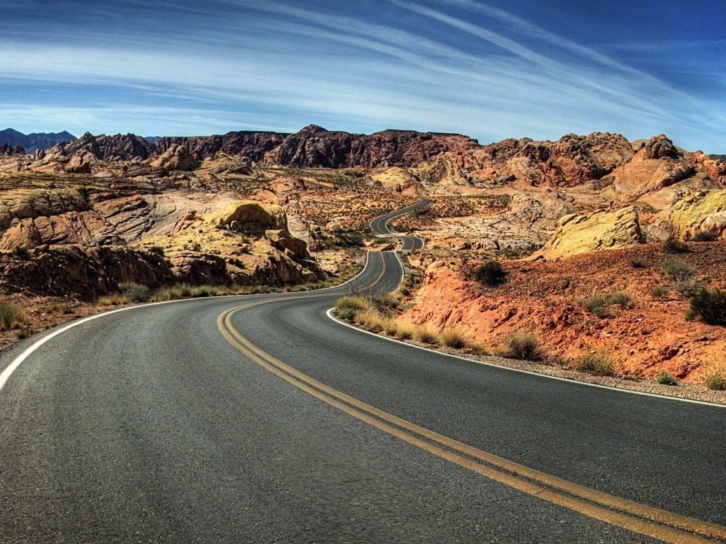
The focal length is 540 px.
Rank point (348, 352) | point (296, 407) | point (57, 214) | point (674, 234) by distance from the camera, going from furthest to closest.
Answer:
point (57, 214), point (674, 234), point (348, 352), point (296, 407)

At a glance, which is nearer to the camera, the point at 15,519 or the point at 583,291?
the point at 15,519

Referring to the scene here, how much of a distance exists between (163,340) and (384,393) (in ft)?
19.8

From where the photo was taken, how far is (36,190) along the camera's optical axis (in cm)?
4509

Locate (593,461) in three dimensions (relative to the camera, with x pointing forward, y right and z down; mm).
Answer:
(4494, 1944, 1595)

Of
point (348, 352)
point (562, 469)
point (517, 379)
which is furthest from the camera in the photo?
point (348, 352)

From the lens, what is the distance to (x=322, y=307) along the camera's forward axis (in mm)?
22224

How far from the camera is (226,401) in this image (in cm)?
646

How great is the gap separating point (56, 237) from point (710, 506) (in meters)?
45.0

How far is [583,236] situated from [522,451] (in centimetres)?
2343

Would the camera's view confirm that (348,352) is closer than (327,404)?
No

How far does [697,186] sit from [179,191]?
6524cm

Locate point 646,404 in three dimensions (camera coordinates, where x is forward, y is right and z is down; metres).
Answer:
(6.80, 3.63, 1.69)

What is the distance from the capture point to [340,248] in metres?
65.2

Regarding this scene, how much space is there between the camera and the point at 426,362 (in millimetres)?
9672

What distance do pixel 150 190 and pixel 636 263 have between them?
49.6 metres

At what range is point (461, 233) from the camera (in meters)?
78.2

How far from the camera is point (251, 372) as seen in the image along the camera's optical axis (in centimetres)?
815

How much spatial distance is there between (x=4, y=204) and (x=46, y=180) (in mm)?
9309

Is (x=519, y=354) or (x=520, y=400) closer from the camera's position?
(x=520, y=400)

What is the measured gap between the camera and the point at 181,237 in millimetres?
38440

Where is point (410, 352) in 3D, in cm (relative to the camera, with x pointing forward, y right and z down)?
(1103, 100, 165)

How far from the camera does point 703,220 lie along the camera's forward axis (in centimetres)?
3105
